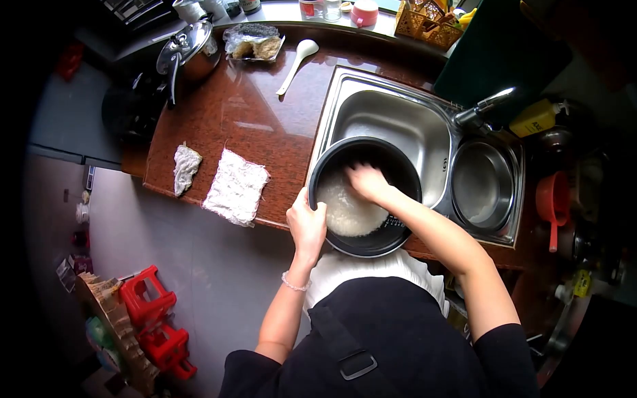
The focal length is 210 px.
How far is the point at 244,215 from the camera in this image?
1.781 feet

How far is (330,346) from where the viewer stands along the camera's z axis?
0.185 meters

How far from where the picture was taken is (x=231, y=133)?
1.838 ft

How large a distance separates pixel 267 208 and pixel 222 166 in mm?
182

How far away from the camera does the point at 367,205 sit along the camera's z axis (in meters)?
0.501

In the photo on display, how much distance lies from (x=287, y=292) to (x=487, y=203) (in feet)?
2.527

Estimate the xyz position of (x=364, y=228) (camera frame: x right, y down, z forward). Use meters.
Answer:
(0.111, 0.071, 0.501)

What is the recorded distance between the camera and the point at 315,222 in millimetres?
342

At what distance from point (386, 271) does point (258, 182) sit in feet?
1.260

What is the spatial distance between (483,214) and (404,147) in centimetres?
41.0

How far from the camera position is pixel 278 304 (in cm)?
32.9

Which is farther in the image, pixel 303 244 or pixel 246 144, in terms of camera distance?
pixel 246 144

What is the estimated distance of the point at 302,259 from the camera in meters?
0.333

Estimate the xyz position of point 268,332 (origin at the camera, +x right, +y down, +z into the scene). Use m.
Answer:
(-0.095, 0.234, 0.312)

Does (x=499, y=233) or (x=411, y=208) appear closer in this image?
(x=411, y=208)

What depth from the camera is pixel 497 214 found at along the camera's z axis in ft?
2.008

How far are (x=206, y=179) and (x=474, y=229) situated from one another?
851mm

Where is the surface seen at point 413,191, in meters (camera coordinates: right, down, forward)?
(0.196, -0.017, 0.406)

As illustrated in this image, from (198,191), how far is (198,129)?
0.199 meters

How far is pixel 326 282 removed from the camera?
394mm
